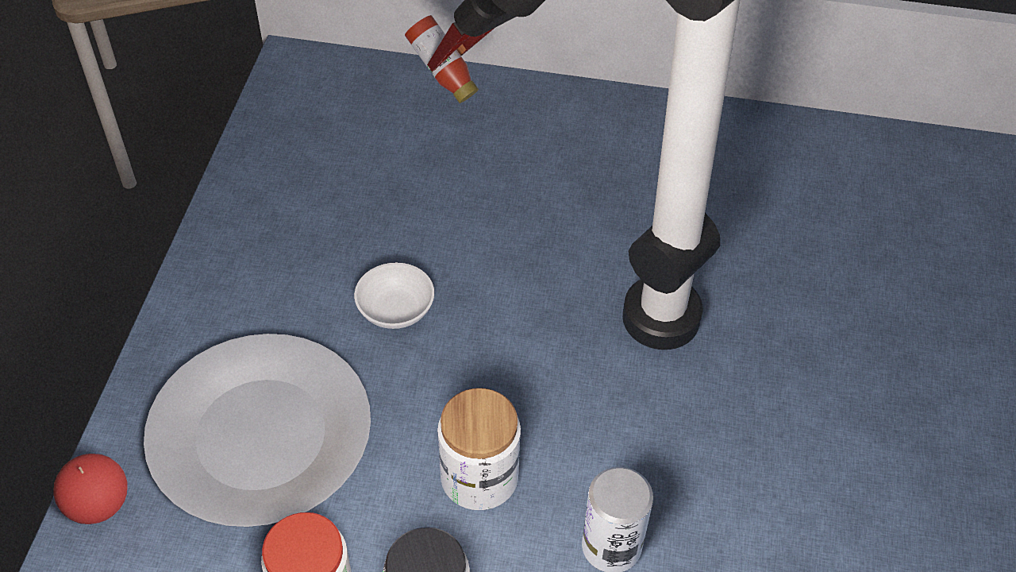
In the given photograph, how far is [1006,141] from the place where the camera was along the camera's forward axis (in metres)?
1.736

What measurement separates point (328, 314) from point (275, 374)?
110 mm

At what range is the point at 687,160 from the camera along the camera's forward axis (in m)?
1.270

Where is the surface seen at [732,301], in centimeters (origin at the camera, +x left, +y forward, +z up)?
(-28.7, 154.9, -2.0)

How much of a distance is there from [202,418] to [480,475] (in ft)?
1.175

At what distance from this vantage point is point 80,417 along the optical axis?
7.090ft

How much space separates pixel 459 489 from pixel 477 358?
210 millimetres

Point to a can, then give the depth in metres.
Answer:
(616, 519), 1.222 metres

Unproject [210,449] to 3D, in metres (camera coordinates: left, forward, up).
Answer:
(0.343, 1.399, -0.188)

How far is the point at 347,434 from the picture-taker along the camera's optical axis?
1.404 meters

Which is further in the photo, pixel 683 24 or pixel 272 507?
pixel 272 507

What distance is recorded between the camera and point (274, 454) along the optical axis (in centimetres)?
139.7

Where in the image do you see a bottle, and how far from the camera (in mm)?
(450, 67), 1496 mm

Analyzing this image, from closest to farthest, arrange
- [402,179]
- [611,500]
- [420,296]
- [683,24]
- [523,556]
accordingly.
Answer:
1. [683,24]
2. [611,500]
3. [523,556]
4. [420,296]
5. [402,179]

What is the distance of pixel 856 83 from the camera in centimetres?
172.3

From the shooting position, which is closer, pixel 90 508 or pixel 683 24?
pixel 683 24

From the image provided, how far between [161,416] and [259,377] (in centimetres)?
12.2

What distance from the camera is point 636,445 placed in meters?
1.416

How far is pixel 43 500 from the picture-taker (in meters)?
2.059
